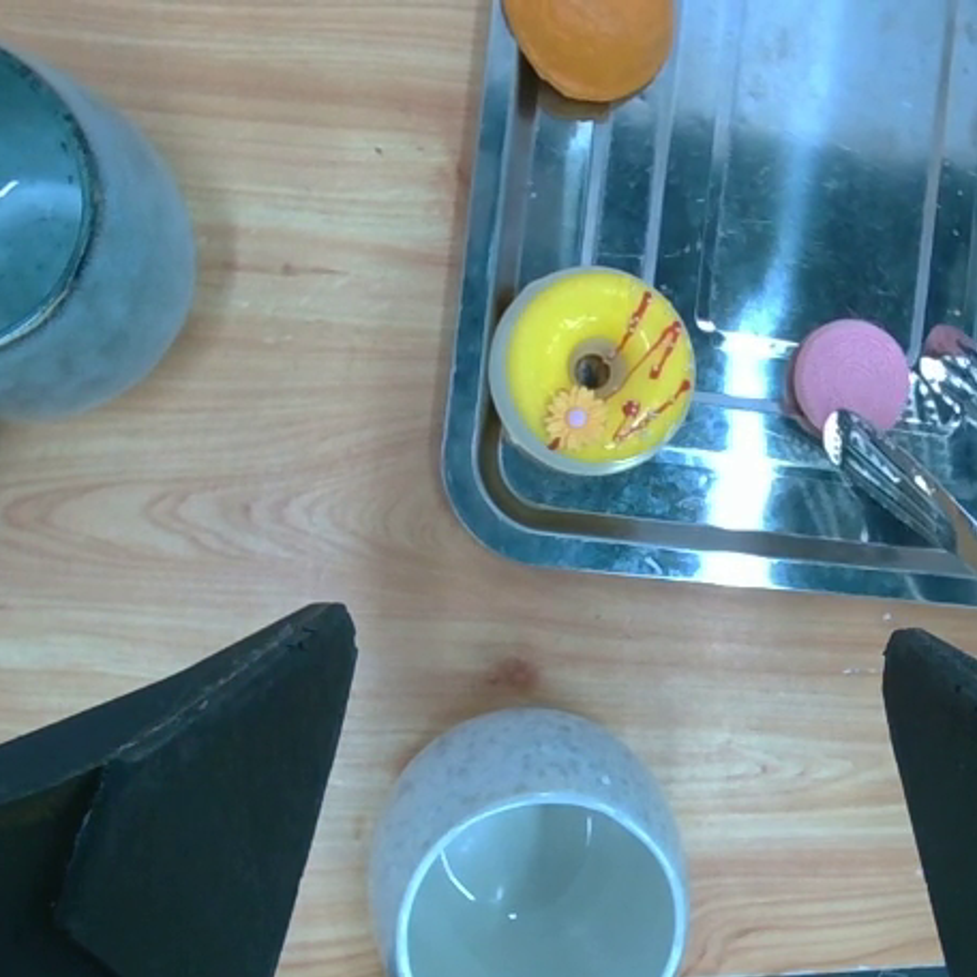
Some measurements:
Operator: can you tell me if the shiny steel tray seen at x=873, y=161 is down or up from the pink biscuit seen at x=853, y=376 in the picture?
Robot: Up
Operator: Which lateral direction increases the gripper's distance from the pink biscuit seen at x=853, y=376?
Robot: Left
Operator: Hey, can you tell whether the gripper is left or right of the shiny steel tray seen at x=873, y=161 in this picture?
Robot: Left
